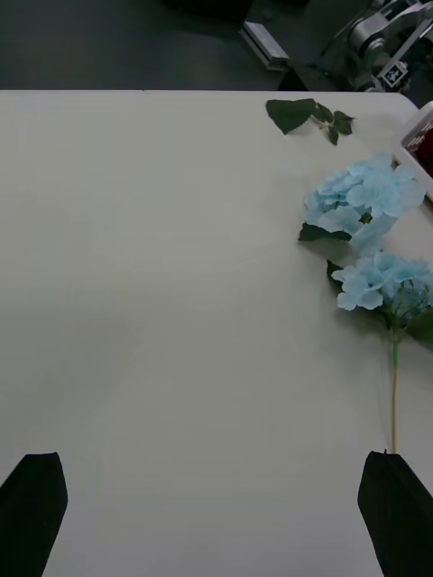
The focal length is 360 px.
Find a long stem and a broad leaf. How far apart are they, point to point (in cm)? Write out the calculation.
Long stem: at (394, 334), depth ≈ 44.9 cm
Broad leaf: at (286, 117), depth ≈ 62.3 cm
Difference in the image plane ≈ 37.6 cm
Depth difference = 62.3 − 44.9 = 17.4 cm
Straight-line distance = √(difference in the image plane² + depth difference²) = √(37.6² + 17.4²) = 41.4 cm
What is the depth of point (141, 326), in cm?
33.0
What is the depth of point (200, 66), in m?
2.134
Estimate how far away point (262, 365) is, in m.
0.366
